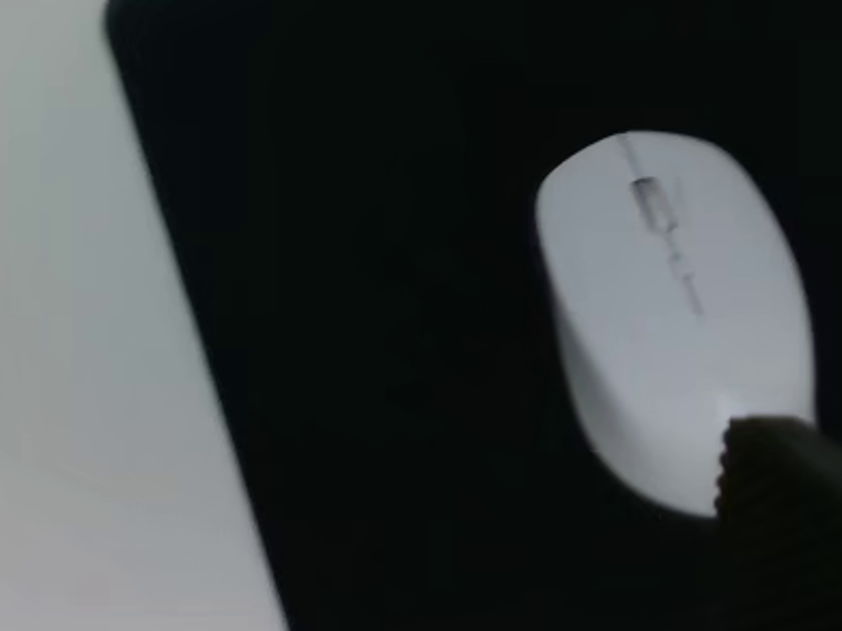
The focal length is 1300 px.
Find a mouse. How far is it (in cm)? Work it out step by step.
Pixel: (675, 311)
Edge pixels: (561, 345), (806, 299)
Size in the image = √((806 − 561)² + (345 − 299)²) = 249 px
Real size ≈ 5.7 cm
Distance from the camera = focal length × real size ÷ size in the image = 1300 × 5.7 ÷ 249 = 29.8 cm
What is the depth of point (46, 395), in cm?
32.9
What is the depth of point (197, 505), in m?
0.325
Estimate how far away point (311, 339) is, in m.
0.330
